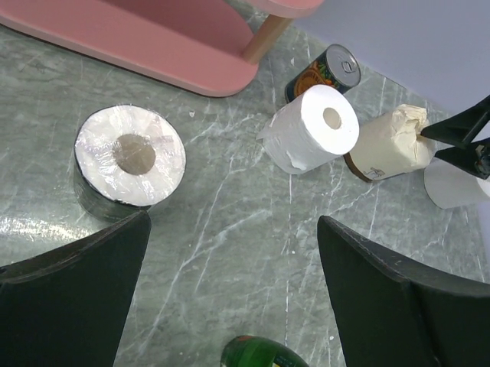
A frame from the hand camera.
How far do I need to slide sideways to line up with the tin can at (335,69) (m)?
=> 0.140 m to the right, roughly.
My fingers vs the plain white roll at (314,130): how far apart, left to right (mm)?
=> It comes to 98 mm to the right.
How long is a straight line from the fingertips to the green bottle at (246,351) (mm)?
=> 249 mm in a straight line.
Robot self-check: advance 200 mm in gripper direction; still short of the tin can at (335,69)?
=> Yep.
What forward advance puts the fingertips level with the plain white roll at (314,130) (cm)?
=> 23.6 cm more.
